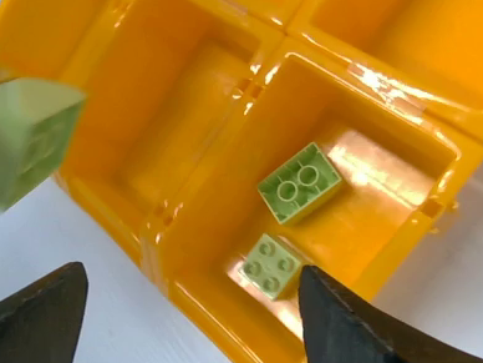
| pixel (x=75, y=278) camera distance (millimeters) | 138 |
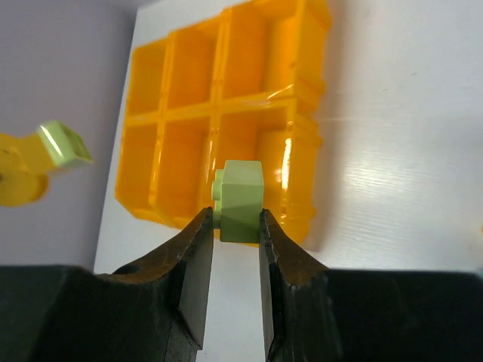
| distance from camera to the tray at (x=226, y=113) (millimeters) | 381 |
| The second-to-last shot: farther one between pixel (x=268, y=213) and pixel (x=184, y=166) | pixel (x=268, y=213) |
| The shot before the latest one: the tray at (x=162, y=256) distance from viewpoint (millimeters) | 291 |
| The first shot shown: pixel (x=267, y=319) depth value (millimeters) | 324 |
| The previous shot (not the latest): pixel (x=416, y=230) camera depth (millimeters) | 228 |
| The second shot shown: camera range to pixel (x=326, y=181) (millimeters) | 367 |
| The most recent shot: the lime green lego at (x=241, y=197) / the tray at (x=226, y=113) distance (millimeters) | 267 |
